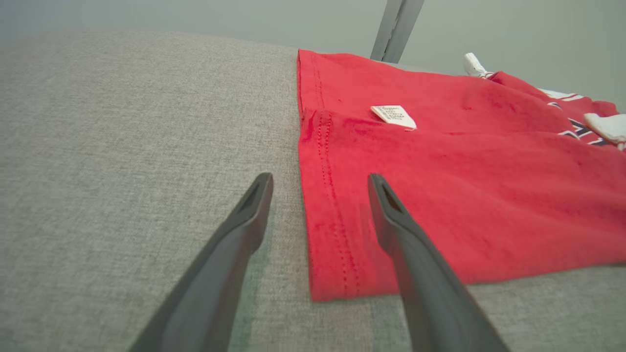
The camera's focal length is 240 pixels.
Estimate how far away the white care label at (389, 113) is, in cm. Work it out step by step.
Real size ≈ 3.0 cm
Edge pixels: (371, 109), (412, 118)
Size in pixels = √((412 - 371)² + (118 - 109)²) = 42 px
Distance from the camera = focal length · real size / size in pixels = 240 · 3.0 / 42 = 17.1 cm
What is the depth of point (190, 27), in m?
0.489
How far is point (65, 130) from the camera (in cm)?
13.2
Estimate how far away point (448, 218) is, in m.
0.123
